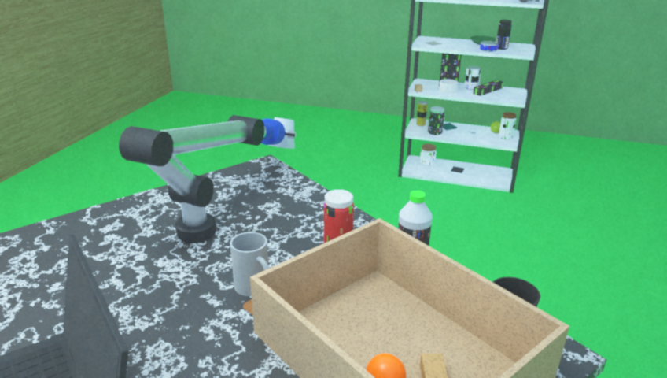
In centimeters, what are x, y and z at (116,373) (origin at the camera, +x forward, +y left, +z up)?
(66.4, 26.6, -22.6)

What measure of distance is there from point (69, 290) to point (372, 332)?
509 mm

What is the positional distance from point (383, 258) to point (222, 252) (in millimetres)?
351

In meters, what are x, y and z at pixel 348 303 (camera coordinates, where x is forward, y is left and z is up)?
(1.020, -0.027, -0.215)

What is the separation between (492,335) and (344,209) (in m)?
0.370

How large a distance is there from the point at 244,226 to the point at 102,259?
0.310 metres

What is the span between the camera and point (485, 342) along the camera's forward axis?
0.931 meters

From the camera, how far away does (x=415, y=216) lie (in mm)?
1075

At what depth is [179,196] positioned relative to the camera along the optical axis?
1.157 meters

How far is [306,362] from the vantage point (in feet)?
2.722

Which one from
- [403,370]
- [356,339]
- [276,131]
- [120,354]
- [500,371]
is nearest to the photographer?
[120,354]

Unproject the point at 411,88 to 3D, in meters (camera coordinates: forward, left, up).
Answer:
(2.844, -0.411, 0.527)

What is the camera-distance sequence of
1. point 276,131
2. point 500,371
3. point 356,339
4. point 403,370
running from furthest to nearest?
point 276,131 > point 356,339 > point 500,371 > point 403,370

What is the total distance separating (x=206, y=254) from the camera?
1.162 meters

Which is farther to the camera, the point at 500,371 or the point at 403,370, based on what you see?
the point at 500,371

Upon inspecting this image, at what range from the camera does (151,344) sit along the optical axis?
92.5 centimetres

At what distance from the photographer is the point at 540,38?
8.099ft

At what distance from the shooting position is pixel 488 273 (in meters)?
2.218

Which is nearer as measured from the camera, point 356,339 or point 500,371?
point 500,371

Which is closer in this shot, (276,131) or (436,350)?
(436,350)

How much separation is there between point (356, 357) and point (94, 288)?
422mm

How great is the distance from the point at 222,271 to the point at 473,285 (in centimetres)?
50.3

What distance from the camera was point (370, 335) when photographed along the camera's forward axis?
946 mm
